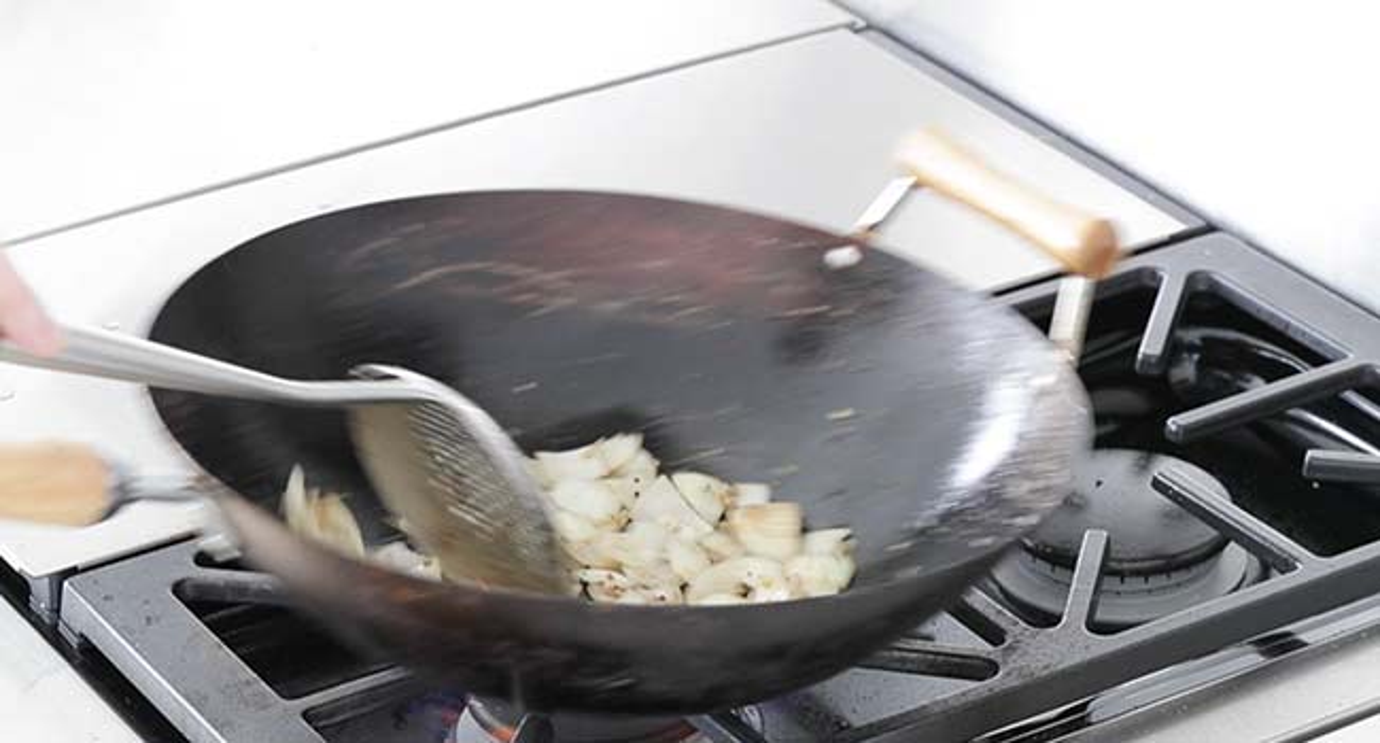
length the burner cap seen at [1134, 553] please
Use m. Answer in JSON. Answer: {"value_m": 0.10}
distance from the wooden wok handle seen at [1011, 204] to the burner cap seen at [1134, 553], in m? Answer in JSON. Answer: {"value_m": 0.14}
